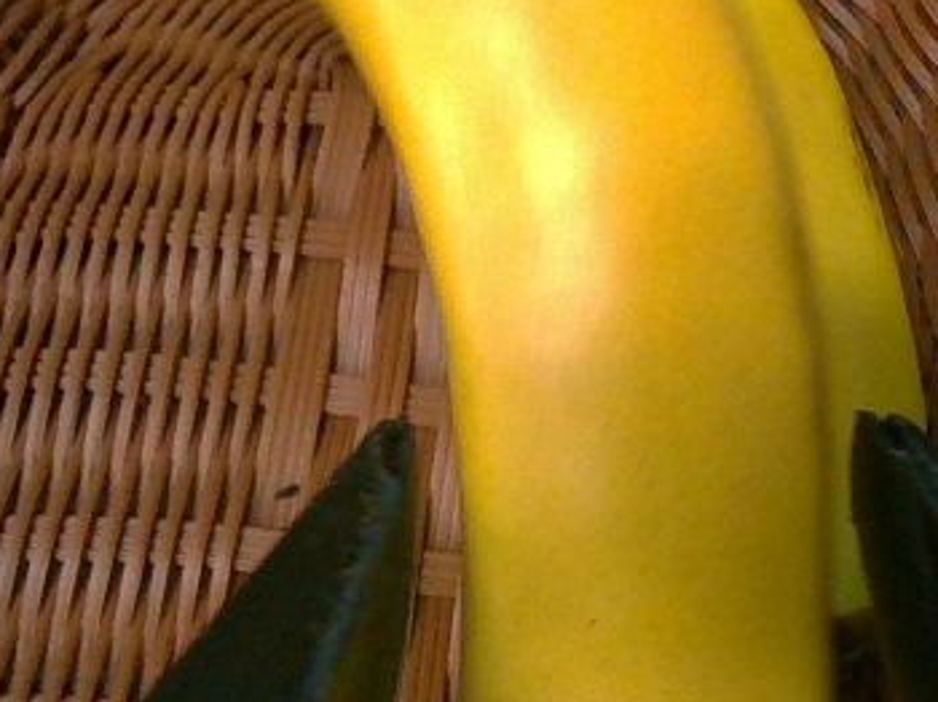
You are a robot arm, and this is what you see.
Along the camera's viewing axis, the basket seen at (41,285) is 214 mm out.
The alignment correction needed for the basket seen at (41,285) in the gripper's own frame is 103 mm to the left and 52 mm down.
